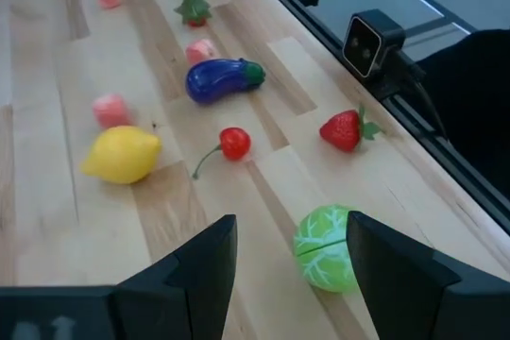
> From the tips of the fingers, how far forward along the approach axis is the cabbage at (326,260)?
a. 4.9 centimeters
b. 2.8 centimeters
a
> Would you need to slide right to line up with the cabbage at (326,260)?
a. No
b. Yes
b
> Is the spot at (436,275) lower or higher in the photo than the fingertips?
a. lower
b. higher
a
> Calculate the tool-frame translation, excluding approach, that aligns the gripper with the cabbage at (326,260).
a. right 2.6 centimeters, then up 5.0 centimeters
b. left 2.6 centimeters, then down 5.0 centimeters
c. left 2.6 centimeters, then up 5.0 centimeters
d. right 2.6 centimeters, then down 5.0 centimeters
d
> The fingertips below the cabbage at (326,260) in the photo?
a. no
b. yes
a
